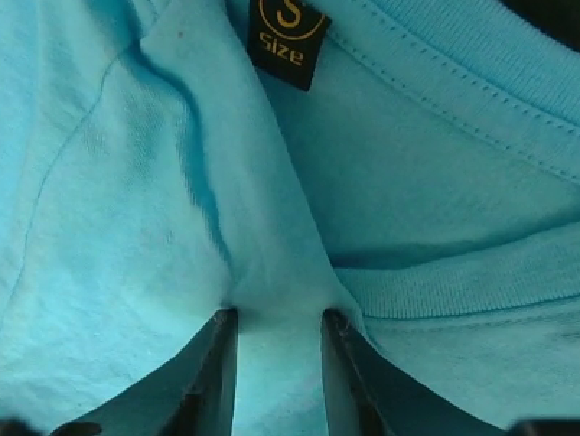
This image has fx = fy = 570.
The size label at (289, 33) has a depth from the camera of 119 mm.
The distance from the shirt at (35, 116) to the surface at (550, 277) is 134 mm.
Comparing the shirt at (35, 116) and the surface at (433, 143), the smaller distance from the camera belongs to the surface at (433, 143).
The scene depth at the surface at (409, 331) is 139 mm.
Given the surface at (550, 277) and the surface at (110, 410), the farther one from the lens is the surface at (550, 277).
The surface at (433, 181) is at a depth of 126 mm.
The surface at (44, 367) appears at a camera distance of 192 mm.
The range from the camera to the surface at (163, 295) is 161 mm.
